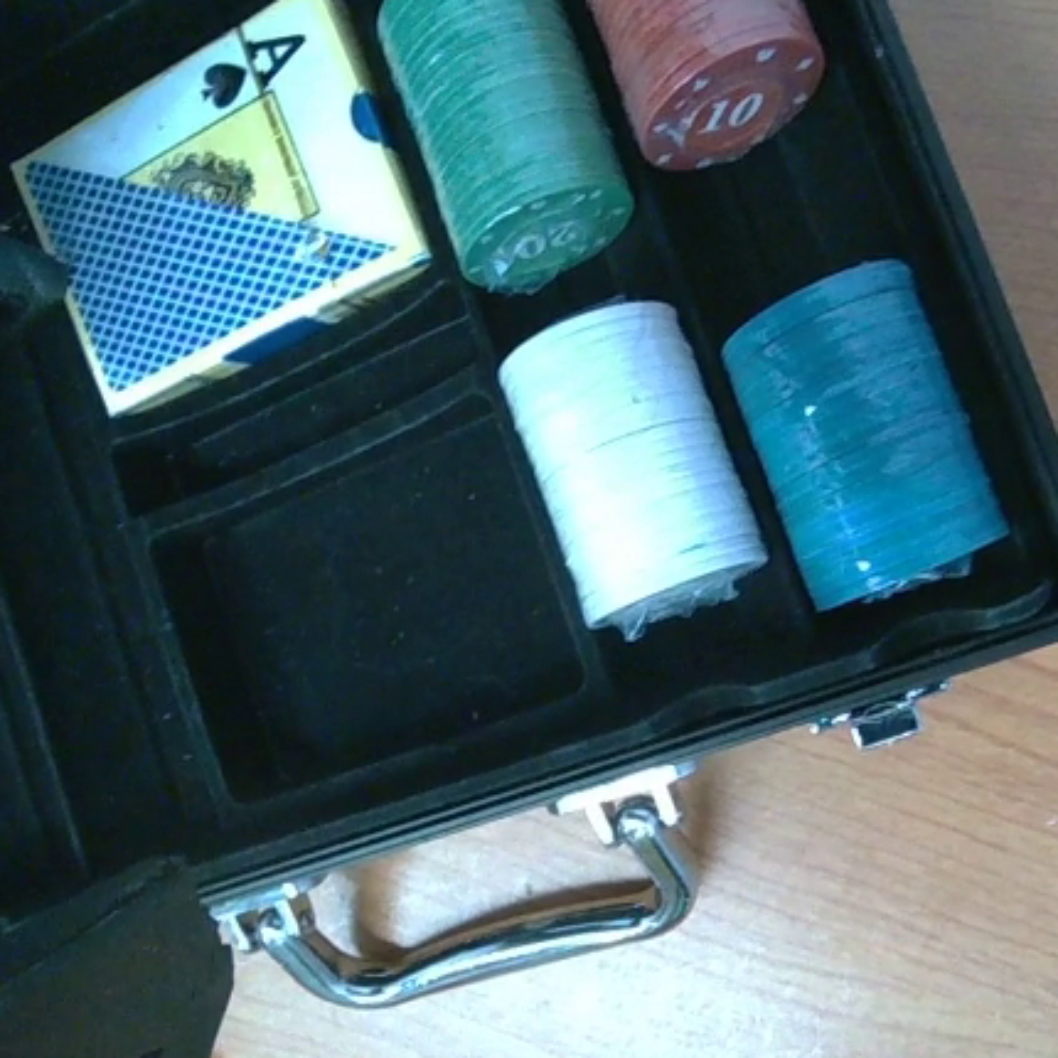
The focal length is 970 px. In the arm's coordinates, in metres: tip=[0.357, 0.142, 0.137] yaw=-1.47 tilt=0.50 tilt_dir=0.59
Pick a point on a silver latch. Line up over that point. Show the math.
Silver latch: pixel (884, 722)
Going straight down, the gripper lands at: (770, 738)
Offset right in the picture ≈ 0.021 m
Offset up in the picture ≈ 0.003 m
Picture right, in the arm's axes = (cos(yaw), sin(yaw)) = (cos(-1.47), sin(-1.47)) = (0.101, -0.995)
Picture up, in the arm's axes = (-sin(yaw), cos(yaw)) = (0.995, 0.101)
Move = offset right × picture right + offset up × picture up = 0.021 × (0.101, -0.995) + 0.003 × (0.995, 0.101) = (0.005, -0.021) m
Goal = tip + move = (0.357, 0.142) + (0.005, -0.021) = (0.362, 0.121) m
Distance to move = √(0.005² + (-0.021)²) = 0.022 m
Lined up before the move (within 0.02 m)? 0.022 ≥ 0.02, so no
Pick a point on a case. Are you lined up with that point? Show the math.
Case: pixel (254, 631)
Going straight down, the gripper lands at: (770, 738)
Offset right in the picture ≈ -0.135 m
Offset up in the picture ≈ 0.015 m
Picture right, in the arm's axes = (cos(yaw), sin(yaw)) = (cos(-1.47), sin(-1.47)) = (0.101, -0.995)
Picture up, in the arm's axes = (-sin(yaw), cos(yaw)) = (0.995, 0.101)
Move = offset right × picture right + offset up × picture up = -0.135 × (0.101, -0.995) + 0.015 × (0.995, 0.101) = (0.001, 0.136) m
Goal = tip + move = (0.357, 0.142) + (0.001, 0.136) = (0.358, 0.278) m
Distance to move = √(0.001² + 0.136²) = 0.136 m
Lined up (within 0.02 m)? 0.136 ≥ 0.02, so no
